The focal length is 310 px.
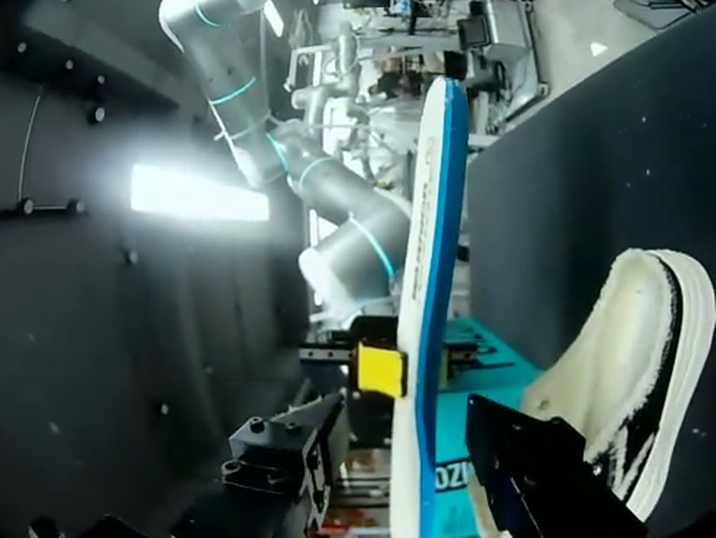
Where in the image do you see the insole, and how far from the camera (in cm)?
(432, 221), 10.3 cm

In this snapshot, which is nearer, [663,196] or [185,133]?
[663,196]

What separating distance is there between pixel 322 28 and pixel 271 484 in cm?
619.9

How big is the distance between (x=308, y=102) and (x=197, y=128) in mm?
1997

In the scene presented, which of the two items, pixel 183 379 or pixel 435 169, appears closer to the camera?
pixel 435 169

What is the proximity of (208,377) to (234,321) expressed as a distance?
0.881 m

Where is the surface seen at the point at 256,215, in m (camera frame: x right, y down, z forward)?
(-1.119, -0.589, 3.254)

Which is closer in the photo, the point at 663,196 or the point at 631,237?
the point at 663,196

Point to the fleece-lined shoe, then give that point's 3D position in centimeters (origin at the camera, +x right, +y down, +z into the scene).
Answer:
(632, 369), at (15.4, 5.6, 11.8)

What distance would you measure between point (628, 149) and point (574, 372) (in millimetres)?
184

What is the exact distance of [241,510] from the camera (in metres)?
0.054

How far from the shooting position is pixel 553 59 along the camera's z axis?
115.5cm

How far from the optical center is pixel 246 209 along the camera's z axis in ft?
9.741

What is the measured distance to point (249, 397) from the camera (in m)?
4.002

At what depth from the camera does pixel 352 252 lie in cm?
39.5

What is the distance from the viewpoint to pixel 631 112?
149 millimetres

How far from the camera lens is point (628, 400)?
0.106 m

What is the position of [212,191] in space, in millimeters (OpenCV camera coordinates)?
(-1201, -633, 2293)

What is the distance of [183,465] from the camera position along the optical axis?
2419mm
